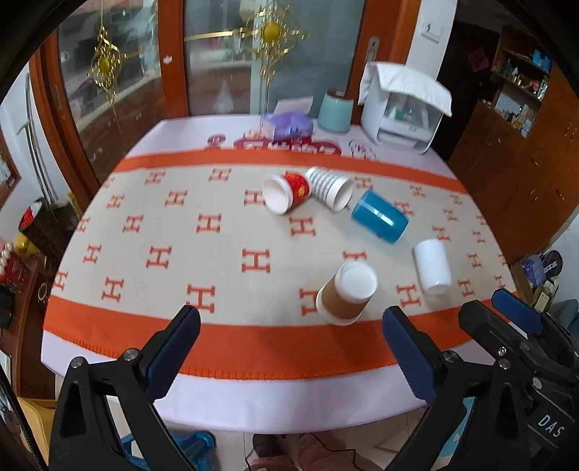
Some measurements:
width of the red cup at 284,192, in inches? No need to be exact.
Probably around 4 in.

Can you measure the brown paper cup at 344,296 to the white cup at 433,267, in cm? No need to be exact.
Around 20 cm.

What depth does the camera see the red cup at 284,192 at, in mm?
Roughly 371 mm.

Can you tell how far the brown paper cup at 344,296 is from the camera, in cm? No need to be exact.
About 25 cm from the camera.

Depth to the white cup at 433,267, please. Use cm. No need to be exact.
That's 33 cm.

